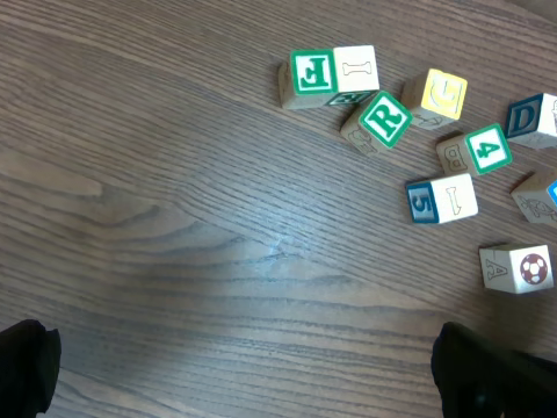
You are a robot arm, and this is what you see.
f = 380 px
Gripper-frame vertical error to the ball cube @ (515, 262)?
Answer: down 74 mm
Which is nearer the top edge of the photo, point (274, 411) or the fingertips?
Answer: the fingertips
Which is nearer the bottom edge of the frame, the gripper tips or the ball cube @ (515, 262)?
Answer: the gripper tips
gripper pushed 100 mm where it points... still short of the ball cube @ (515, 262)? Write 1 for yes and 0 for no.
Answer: 1
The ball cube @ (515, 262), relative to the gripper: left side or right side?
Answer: right
